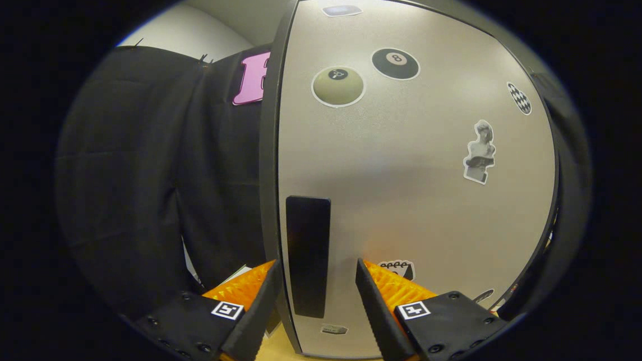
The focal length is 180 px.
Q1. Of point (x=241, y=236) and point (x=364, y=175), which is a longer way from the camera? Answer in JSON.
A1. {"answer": "point (x=241, y=236)"}

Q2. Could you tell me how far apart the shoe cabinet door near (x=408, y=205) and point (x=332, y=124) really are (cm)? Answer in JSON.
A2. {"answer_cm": 8.5}

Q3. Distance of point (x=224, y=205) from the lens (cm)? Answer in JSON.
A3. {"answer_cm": 66.1}

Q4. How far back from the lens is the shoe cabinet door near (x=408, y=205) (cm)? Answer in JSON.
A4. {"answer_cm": 12.0}

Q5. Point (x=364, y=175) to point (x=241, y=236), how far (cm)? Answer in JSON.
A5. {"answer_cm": 68.9}

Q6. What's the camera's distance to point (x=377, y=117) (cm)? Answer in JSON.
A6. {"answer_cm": 11.9}

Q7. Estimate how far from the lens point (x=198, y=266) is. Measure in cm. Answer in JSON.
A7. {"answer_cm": 70.2}

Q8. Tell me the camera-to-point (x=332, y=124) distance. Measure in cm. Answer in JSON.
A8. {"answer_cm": 12.5}

